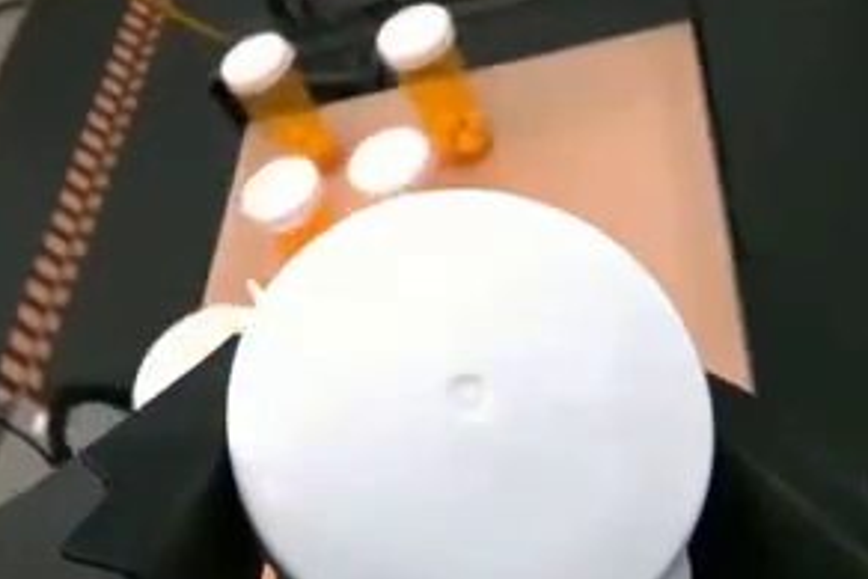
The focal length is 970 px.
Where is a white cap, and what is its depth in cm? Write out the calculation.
Location: (468, 423)
Edges: (230, 427), (711, 427)
Size in the image = 711 - 230 = 481 px
Physical size ~ 3.8 cm
Distance from the camera = focal length * physical size / size in the image = 970 * 3.8 / 481 = 7.7 cm
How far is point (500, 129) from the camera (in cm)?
37.6
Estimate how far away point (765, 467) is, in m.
0.073
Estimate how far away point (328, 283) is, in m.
0.082
